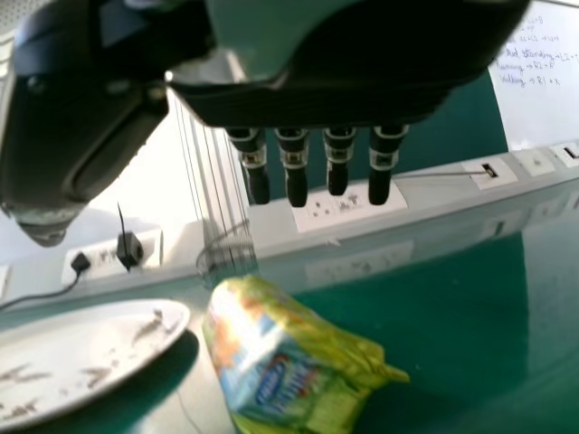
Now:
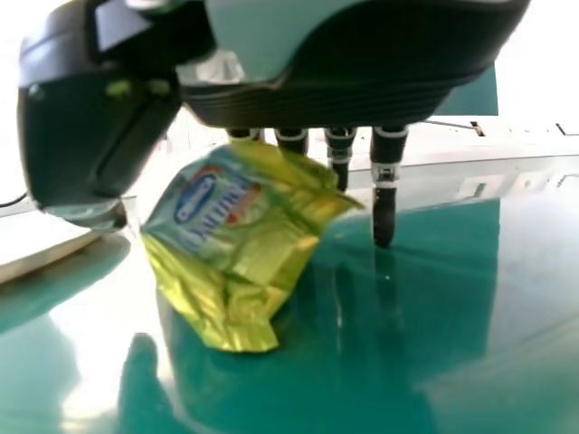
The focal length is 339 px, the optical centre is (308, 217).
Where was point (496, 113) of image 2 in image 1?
[506, 150]
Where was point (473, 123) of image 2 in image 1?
[485, 166]
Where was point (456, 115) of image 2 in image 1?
[467, 159]
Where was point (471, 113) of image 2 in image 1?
[482, 154]
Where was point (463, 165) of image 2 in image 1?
[480, 211]
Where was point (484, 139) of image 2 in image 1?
[497, 180]
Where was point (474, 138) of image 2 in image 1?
[487, 181]
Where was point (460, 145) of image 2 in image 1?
[474, 191]
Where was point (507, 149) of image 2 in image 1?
[519, 185]
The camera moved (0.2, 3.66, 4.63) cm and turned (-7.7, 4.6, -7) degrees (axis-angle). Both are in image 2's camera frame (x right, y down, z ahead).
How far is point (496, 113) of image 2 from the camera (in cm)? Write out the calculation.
Match in image 1: (506, 150)
Lens distortion: too large to triangulate
Depth by eye ≈ 72.1 cm
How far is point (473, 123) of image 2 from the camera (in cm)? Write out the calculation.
Match in image 1: (485, 166)
Lens distortion: too large to triangulate
Depth by eye ≈ 66.3 cm
